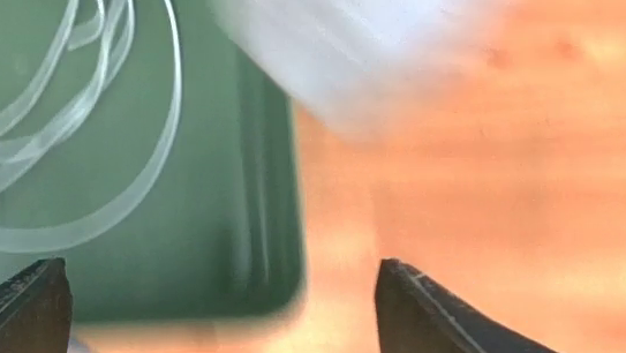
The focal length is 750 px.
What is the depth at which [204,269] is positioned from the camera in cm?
27.5

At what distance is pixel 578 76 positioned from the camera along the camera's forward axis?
31.0cm

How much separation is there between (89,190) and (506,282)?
0.538 feet

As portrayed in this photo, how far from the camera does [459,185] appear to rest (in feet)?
0.976

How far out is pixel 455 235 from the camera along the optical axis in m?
0.296

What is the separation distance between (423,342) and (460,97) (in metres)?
0.198

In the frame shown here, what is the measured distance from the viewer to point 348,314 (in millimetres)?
285

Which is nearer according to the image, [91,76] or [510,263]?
[91,76]

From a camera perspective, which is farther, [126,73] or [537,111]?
[537,111]

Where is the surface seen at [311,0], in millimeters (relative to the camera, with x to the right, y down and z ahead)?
(-1, -68, 293)

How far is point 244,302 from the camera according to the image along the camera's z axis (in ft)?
0.891

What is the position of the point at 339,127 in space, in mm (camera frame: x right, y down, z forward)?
(9, -19, 291)

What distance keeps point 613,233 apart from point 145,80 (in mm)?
192

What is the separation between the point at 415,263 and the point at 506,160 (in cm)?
5.4

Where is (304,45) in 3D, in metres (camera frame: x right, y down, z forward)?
(-0.004, -0.050, 0.291)

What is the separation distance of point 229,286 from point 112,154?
6.6 centimetres

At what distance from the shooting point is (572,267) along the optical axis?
0.994ft

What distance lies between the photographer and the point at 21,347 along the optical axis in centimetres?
11.0

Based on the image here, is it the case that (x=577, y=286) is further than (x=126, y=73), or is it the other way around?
(x=577, y=286)

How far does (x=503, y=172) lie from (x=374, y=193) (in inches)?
2.05

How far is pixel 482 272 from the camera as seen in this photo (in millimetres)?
296
